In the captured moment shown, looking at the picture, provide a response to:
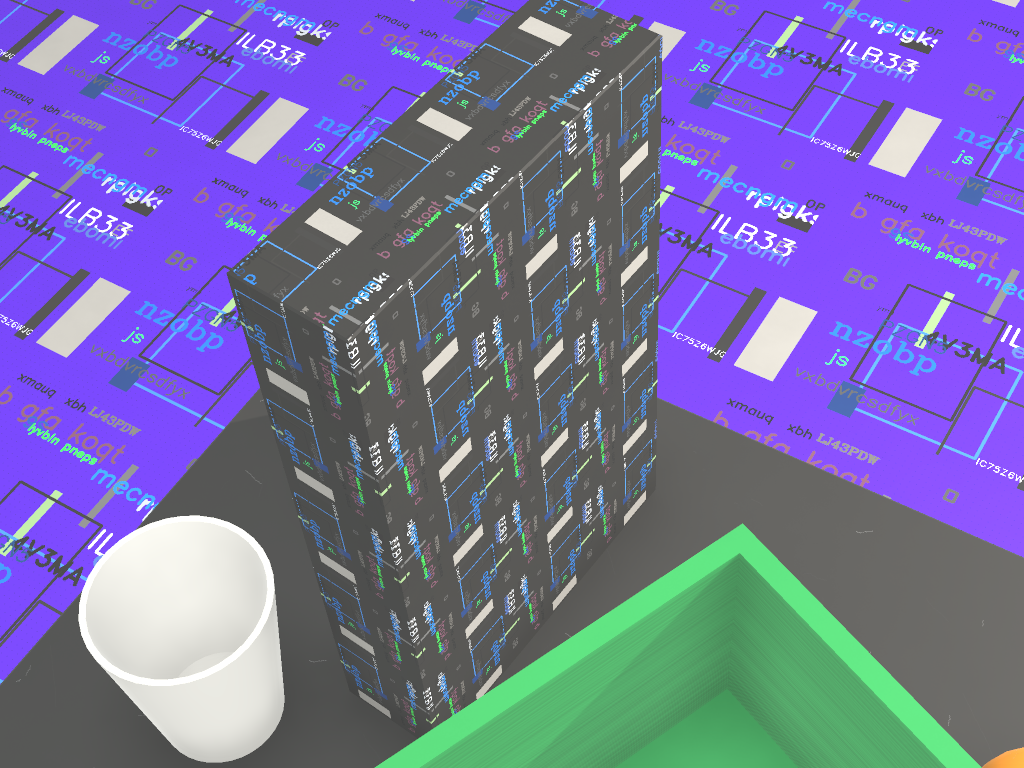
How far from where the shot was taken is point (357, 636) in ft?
2.316

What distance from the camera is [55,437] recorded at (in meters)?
1.998

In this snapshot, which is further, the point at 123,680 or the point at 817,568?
the point at 817,568

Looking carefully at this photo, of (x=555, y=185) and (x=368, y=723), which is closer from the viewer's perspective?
(x=555, y=185)

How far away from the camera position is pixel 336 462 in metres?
0.588

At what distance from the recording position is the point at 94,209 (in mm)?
2239

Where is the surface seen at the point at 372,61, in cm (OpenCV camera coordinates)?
(-20.5, -47.3, 239.5)

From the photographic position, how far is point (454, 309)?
563 millimetres

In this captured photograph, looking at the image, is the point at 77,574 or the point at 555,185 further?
the point at 77,574

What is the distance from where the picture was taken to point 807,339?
2.022m

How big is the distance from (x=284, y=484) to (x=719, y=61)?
164.4cm

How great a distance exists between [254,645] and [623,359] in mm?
199

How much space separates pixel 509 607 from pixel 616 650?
9.5 cm

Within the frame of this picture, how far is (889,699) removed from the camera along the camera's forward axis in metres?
0.618

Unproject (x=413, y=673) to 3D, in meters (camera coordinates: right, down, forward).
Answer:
(-0.042, 0.123, 0.692)

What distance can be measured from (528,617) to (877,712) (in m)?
0.190

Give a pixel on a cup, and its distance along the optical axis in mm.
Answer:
(188, 626), 762 mm

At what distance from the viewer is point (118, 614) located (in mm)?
720
